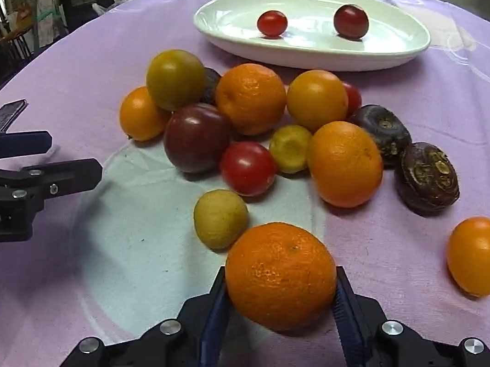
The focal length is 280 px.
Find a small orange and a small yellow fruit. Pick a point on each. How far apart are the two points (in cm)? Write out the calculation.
Small orange: at (318, 96), depth ≈ 14.7 cm
Small yellow fruit: at (221, 212), depth ≈ 12.5 cm
Offset across the image ≈ 7.8 cm
Depth offset = 14.7 - 12.5 = 2.2 cm
Distance = sqrt(offset across the image^2 + depth offset^2) = sqrt(7.8^2 + 2.2^2) = 8.1 cm
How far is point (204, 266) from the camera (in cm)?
13.1
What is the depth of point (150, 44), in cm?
27.9
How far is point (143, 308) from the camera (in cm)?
11.7
